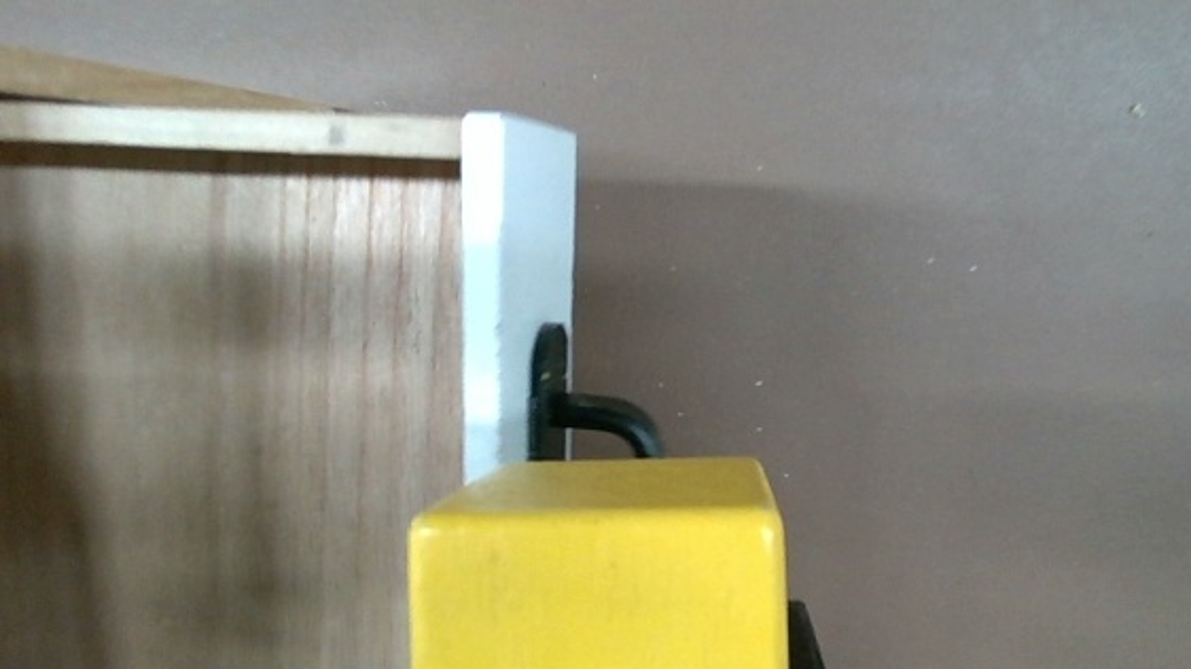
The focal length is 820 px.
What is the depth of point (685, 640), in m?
0.105
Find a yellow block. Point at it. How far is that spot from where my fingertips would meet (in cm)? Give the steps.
Where the fingertips would meet: pixel (629, 640), depth ≈ 16.4 cm
Yellow block: pixel (600, 602), depth ≈ 10.6 cm
Ahead = object depth - fingertip depth = 10.6 - 16.4 = -5.8 cm
Right of the fingertips ≈ 0.0 cm
Down from the fingertips ≈ -2.6 cm
Straight-line distance = √(ahead² + right² + down²) = √((-5.8)² + 0.0² + (-2.6)²) = 6.4 cm
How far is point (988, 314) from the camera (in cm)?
35.4
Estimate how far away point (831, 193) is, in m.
0.353
